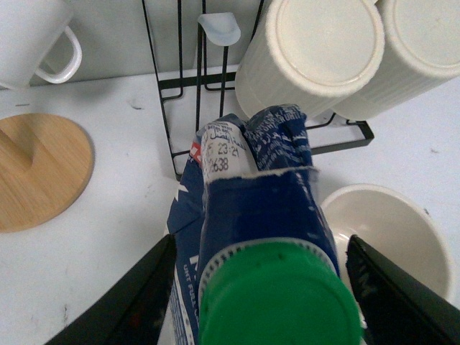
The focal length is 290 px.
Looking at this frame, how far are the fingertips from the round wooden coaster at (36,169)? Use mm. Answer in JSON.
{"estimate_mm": 254}
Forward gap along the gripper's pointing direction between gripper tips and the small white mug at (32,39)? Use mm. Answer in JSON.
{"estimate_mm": 126}
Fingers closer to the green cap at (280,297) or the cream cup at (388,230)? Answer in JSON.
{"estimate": "green cap"}
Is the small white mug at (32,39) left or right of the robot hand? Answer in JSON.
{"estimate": "left"}
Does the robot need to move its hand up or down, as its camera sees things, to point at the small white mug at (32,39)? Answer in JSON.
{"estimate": "up"}
